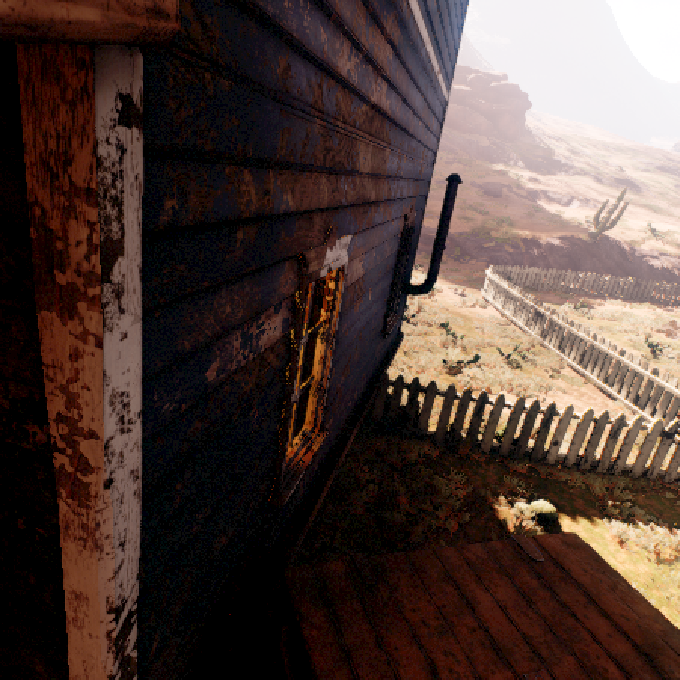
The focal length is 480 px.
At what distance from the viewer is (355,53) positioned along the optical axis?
2718 mm

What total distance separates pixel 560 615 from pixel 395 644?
3.21 feet

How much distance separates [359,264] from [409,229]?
3.25 m

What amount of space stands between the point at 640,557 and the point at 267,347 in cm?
615

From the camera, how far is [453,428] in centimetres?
757

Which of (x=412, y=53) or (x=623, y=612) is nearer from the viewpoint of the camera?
(x=623, y=612)

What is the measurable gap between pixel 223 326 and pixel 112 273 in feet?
2.36

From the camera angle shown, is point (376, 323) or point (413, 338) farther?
point (413, 338)

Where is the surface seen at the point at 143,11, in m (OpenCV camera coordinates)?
(-0.35, -0.59, 0.85)

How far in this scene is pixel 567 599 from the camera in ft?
9.13

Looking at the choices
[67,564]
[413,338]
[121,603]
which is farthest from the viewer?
[413,338]

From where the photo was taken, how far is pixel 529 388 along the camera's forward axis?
33.7 ft

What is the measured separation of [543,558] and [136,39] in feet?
10.8

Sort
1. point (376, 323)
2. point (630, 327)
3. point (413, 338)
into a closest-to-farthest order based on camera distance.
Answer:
point (376, 323), point (413, 338), point (630, 327)

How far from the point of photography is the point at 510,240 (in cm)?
2488

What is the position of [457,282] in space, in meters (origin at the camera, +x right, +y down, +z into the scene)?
(4.81, -2.37, 20.71)

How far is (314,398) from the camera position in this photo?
3.79 metres

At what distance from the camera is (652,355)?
1421 centimetres

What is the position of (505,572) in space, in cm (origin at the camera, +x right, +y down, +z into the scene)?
(96, 137, 289)

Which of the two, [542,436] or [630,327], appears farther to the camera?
[630,327]

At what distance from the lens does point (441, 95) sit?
23.0ft

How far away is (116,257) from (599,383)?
1185cm

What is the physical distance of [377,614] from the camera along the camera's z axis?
96.3 inches
